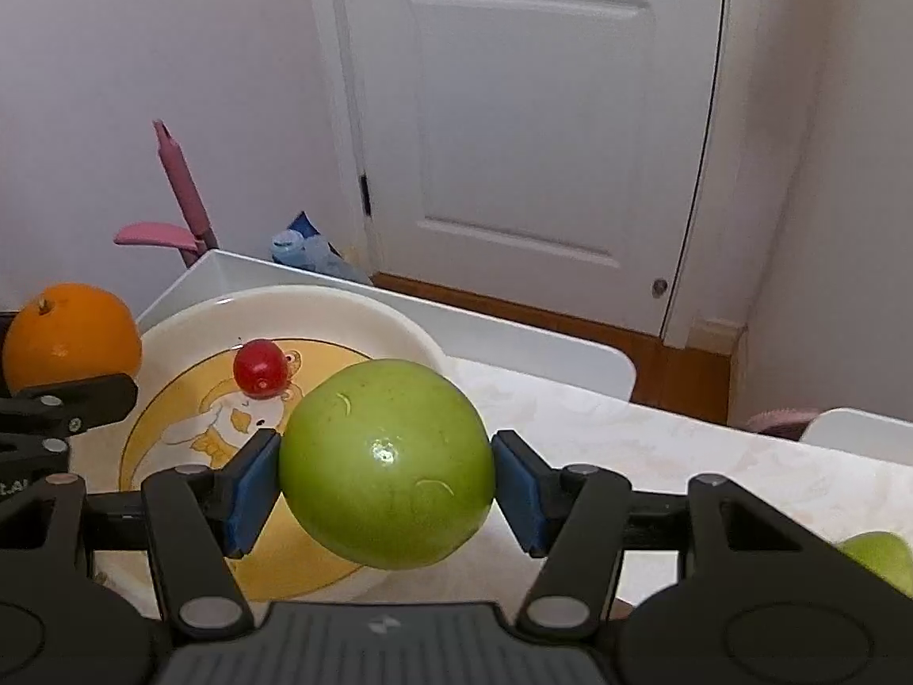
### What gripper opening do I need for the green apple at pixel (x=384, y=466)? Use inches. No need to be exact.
Looks like 2 in.

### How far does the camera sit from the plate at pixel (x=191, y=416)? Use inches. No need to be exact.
12 in, roughly.

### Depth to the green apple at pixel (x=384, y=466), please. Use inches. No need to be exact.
About 5 in.

